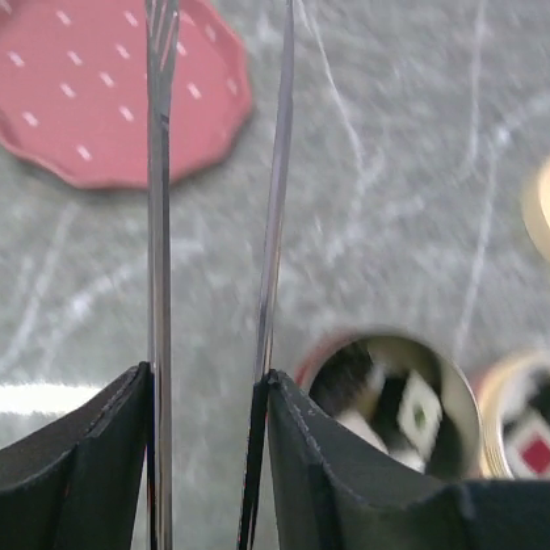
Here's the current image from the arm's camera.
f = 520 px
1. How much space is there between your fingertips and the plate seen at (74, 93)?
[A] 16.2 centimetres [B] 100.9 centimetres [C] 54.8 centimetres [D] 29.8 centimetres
D
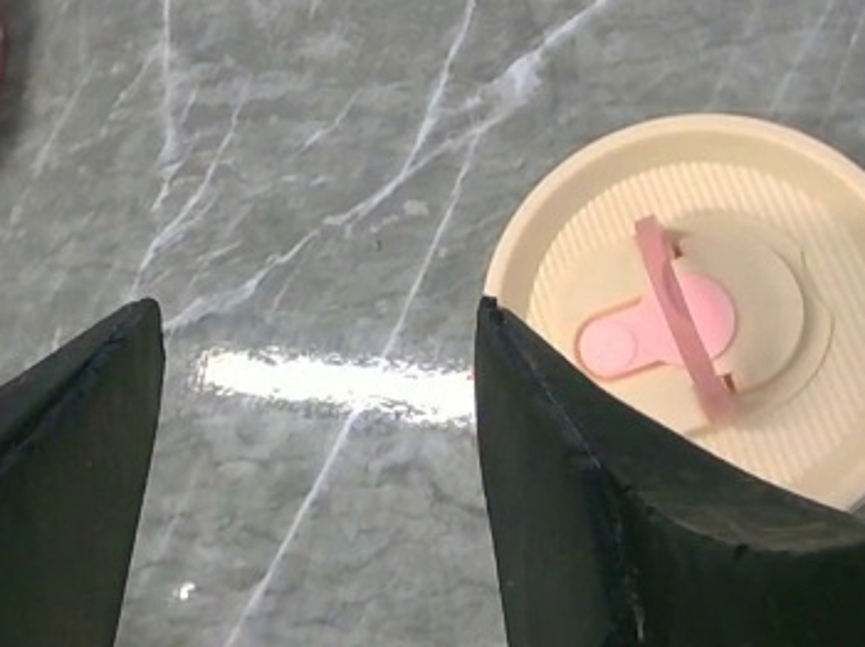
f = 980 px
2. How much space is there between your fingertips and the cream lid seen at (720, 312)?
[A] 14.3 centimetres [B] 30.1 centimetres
A
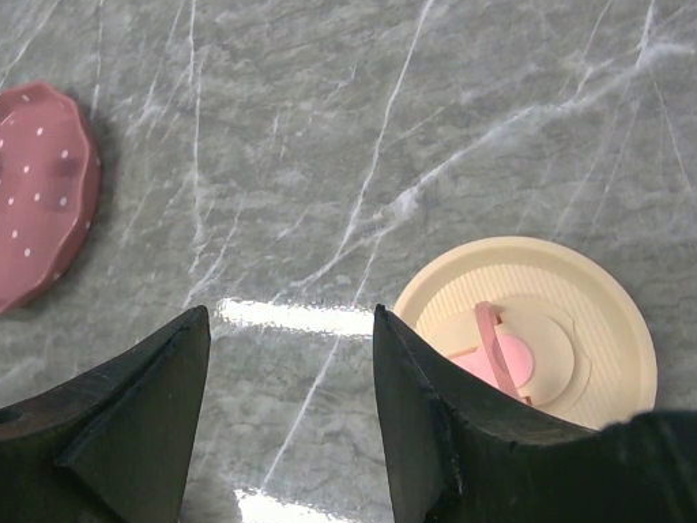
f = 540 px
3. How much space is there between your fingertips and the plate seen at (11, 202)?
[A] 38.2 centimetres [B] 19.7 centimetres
A
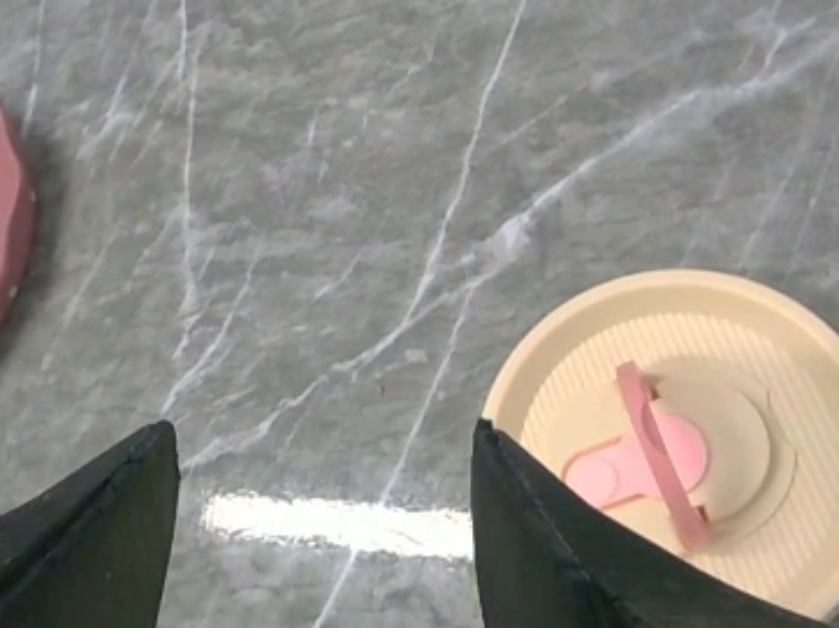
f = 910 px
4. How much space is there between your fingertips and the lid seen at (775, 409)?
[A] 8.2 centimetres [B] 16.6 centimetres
B
